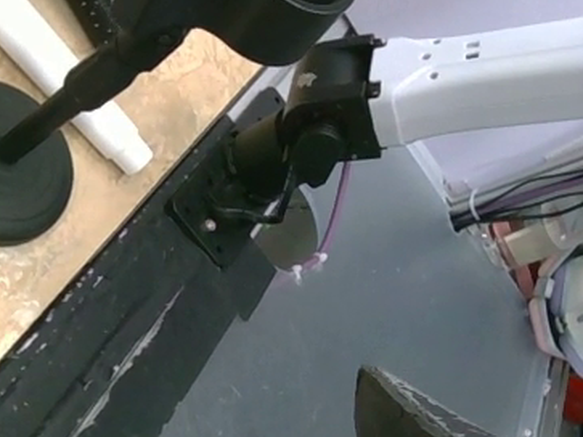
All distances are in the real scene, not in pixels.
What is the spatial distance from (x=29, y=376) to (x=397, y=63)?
30.9 centimetres

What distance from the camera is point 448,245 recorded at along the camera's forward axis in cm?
83.4

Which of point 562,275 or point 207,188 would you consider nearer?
point 207,188

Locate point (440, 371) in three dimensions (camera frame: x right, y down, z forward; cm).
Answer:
(15.3, 16.1, 73.7)

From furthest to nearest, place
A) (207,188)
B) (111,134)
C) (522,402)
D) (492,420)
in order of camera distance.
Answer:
(522,402) > (492,420) > (207,188) > (111,134)

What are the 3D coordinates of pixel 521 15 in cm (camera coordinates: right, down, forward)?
(22.9, -20.5, 75.3)

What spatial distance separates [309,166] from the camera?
51.5cm

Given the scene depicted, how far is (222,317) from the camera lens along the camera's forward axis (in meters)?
0.53

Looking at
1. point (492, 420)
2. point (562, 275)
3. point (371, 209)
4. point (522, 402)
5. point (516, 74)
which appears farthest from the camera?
point (562, 275)

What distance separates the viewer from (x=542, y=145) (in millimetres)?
825

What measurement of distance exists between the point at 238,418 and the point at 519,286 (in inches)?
21.42

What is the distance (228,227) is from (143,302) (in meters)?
0.11

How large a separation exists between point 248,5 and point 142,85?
11.10 inches

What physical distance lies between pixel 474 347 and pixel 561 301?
0.18 m

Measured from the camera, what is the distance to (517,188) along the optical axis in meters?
0.83

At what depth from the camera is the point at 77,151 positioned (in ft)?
1.57

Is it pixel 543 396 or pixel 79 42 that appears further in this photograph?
pixel 543 396

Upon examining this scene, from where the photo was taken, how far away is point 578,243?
86.7 cm

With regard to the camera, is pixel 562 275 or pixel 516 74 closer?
pixel 516 74

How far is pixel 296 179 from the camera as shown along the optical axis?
1.745ft

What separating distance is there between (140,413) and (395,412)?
0.35 m

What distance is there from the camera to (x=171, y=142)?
554mm

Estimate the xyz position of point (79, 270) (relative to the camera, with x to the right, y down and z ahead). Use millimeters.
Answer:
(-144, 35, 451)
